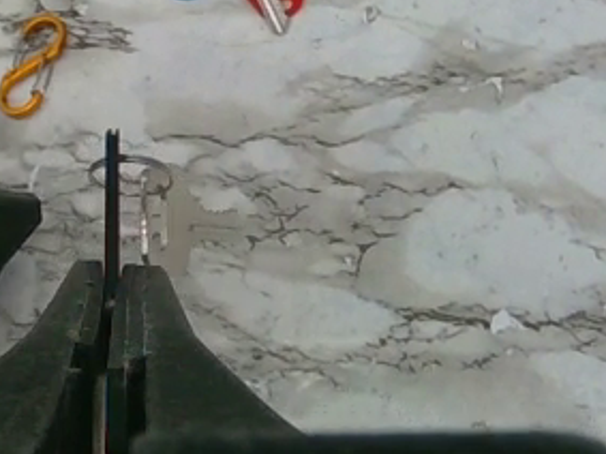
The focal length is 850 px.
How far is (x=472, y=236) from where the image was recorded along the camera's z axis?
314 mm

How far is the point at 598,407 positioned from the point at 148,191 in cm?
17.7

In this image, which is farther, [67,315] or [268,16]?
[268,16]

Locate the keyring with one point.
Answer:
(153, 185)

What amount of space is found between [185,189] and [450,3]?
12.9 centimetres

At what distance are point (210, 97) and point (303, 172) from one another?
0.05 m

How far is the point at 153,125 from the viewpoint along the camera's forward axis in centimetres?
35.0

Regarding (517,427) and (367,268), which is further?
(367,268)

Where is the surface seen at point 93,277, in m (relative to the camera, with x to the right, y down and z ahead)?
(-0.033, 0.008, 0.132)

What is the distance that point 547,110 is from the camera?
0.33 m

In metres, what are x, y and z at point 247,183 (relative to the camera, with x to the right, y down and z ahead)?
(-0.022, -0.017, 0.334)

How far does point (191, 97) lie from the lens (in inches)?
13.81

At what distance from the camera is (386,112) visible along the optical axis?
33.5 centimetres

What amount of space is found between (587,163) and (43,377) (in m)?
0.26

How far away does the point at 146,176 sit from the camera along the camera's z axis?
342mm

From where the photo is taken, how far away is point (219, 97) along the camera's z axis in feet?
1.14

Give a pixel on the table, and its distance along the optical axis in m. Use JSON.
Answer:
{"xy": [495, 258], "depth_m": 0.311}

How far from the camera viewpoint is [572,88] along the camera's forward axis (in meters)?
0.33
